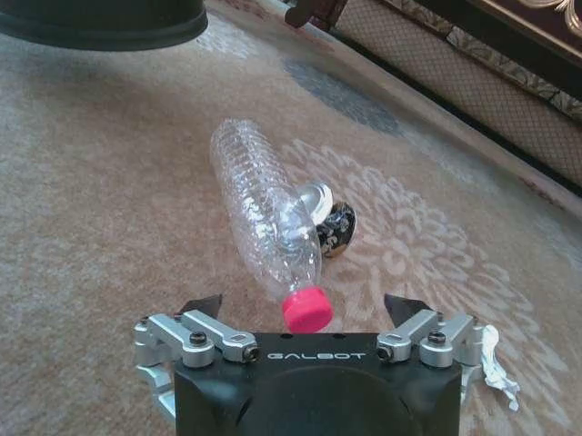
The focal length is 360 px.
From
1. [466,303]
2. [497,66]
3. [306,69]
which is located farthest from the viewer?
[497,66]

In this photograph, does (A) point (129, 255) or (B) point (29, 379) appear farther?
(A) point (129, 255)

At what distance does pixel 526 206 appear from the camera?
964 mm

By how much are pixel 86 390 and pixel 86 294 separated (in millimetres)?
57

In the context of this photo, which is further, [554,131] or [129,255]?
[554,131]

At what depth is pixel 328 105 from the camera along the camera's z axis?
0.790 meters

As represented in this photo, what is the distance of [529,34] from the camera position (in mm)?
675

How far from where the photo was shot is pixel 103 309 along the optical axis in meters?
0.204

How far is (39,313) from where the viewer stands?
0.612 feet

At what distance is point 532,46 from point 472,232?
1.417 ft

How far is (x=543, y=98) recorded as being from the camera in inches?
63.27

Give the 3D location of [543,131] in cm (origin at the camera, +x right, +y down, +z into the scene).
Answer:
(120.6, -41.9, 165.9)

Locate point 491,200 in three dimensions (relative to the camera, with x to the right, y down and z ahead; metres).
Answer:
(0.484, -0.047, 0.837)

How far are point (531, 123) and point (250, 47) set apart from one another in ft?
4.881

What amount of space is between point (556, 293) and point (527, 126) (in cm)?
142.8

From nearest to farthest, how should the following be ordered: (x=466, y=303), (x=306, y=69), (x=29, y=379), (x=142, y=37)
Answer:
1. (x=29, y=379)
2. (x=142, y=37)
3. (x=466, y=303)
4. (x=306, y=69)

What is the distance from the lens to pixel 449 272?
45.1 centimetres

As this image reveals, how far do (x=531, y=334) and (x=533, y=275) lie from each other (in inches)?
7.90

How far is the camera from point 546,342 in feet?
1.410

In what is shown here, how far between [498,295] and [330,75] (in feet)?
2.687

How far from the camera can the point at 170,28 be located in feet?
1.149

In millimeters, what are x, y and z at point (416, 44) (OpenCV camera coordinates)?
(644, -880, 1763)

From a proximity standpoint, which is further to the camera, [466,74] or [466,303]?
[466,74]
